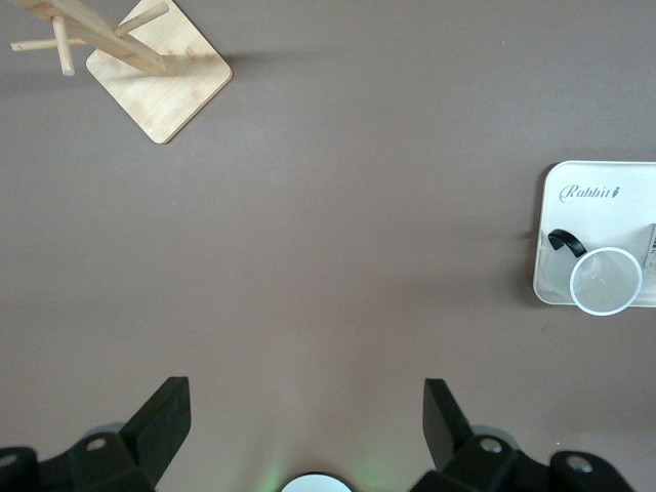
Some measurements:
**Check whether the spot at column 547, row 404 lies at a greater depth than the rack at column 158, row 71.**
Yes

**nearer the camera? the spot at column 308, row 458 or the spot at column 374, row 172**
spot at column 374, row 172

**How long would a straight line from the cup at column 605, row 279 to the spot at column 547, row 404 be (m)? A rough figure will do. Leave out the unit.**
0.23

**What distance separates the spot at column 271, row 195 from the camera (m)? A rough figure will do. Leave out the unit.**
0.62

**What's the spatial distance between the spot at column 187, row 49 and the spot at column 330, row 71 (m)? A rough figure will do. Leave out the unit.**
0.21

